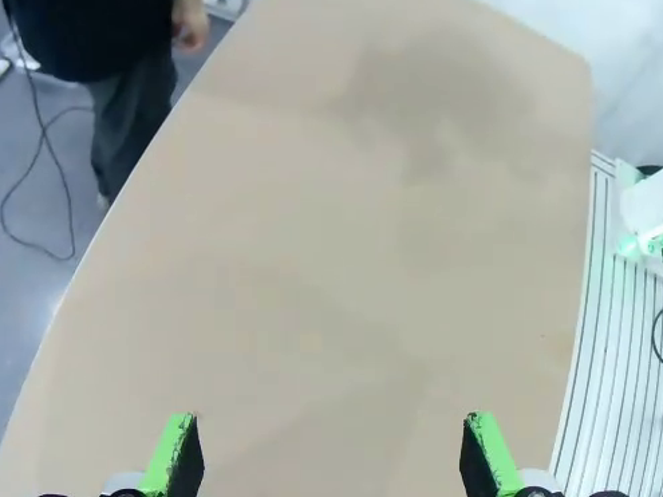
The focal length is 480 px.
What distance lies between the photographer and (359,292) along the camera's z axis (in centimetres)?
45.8

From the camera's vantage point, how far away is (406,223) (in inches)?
19.69

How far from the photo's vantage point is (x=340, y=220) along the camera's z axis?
48.8cm

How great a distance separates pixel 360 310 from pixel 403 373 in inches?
2.82

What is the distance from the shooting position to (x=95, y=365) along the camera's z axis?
0.388 m

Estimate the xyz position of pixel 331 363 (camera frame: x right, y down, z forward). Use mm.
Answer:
(0, 103, 426)

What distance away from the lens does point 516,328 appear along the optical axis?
471 millimetres

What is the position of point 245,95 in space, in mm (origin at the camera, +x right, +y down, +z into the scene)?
(-100, -178, 537)

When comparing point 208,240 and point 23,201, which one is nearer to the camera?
point 208,240

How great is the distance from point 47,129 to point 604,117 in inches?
61.39

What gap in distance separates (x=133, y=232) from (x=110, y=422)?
0.596ft

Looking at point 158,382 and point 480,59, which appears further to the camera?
point 480,59

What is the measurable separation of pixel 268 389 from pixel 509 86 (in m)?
0.518

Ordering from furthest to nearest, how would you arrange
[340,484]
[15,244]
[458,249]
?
[15,244]
[458,249]
[340,484]

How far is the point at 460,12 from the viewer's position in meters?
0.681

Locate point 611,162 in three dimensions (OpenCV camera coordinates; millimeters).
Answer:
(518, -170, 791)

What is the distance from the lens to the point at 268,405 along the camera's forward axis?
0.401 metres

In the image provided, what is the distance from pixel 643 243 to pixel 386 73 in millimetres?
541

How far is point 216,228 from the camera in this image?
1.519 ft

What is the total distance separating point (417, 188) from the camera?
52.1cm

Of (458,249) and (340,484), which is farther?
(458,249)

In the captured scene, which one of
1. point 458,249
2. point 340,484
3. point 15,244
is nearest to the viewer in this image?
point 340,484

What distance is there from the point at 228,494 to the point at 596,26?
3.539 ft
